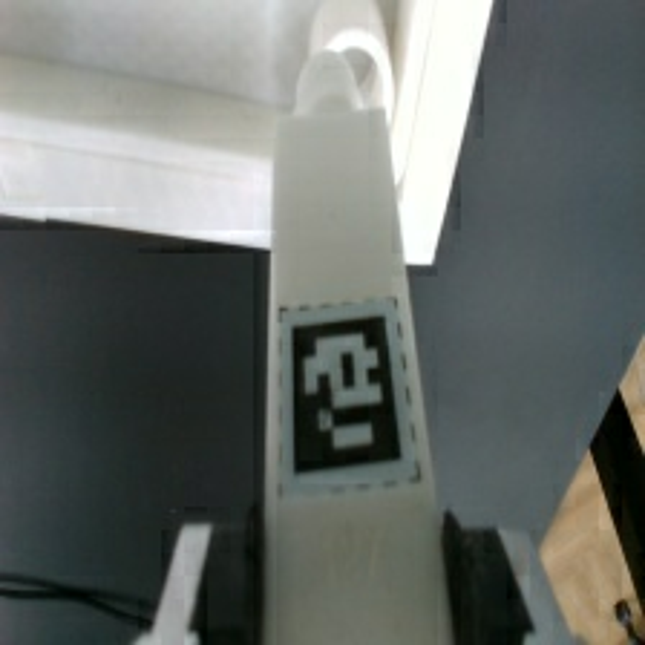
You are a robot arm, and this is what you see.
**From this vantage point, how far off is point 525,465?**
Estimated at 33.1 centimeters.

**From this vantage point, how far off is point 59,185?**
Estimated at 19.1 centimeters.

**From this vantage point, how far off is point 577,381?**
Estimated at 29.6 centimeters.

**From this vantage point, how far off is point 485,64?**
Estimated at 20.8 centimeters.

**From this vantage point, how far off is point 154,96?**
Estimated at 19.7 centimeters.

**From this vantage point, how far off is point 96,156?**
Estimated at 18.7 centimeters.

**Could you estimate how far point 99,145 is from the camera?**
Roughly 18.6 centimeters.

